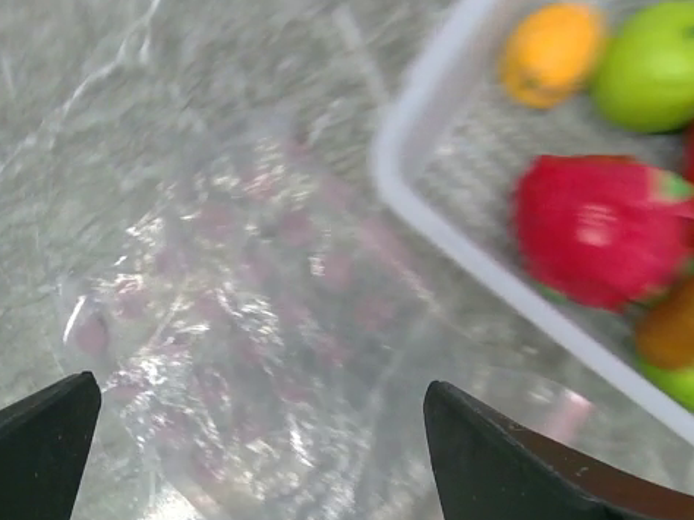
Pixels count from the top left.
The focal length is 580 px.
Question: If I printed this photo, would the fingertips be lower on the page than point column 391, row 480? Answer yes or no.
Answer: No

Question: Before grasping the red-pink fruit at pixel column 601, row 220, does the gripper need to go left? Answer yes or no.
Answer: No

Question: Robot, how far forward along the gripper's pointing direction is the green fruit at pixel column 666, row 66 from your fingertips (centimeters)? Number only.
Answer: 26

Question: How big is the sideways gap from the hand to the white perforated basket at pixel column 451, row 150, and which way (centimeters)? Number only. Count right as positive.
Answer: 12

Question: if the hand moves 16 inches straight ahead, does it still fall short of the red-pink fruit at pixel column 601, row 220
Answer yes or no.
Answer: No

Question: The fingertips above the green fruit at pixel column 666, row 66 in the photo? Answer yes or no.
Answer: No

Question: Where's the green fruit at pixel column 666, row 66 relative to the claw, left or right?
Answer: right

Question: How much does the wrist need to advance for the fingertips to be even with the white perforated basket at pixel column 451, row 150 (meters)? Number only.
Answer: 0.28

